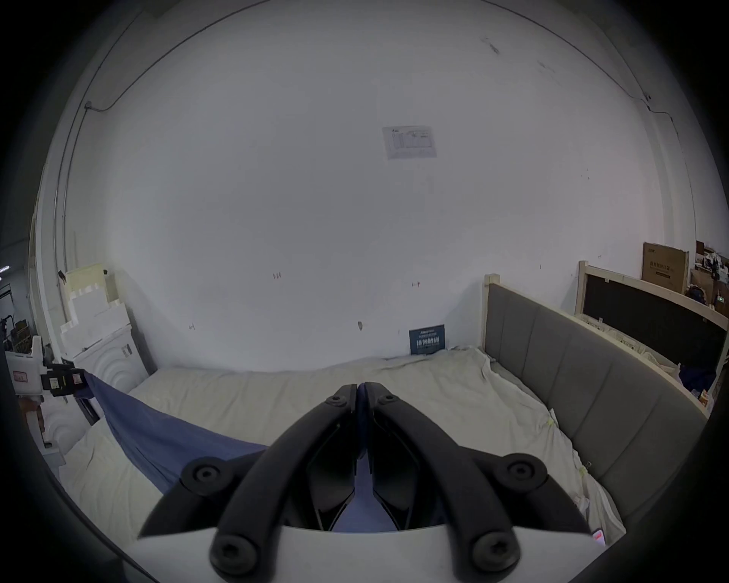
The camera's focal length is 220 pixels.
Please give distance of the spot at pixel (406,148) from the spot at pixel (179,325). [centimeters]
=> roughly 155.1 centimeters
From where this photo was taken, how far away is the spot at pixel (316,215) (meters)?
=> I'd estimate 0.864 meters.
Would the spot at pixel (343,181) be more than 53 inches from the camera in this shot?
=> No
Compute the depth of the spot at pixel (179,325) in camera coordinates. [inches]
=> The camera is 38.6 inches from the spot at pixel (179,325).
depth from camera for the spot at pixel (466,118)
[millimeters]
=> It's 744 millimeters away.
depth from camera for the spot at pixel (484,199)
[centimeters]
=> Depth: 84.8 centimeters.
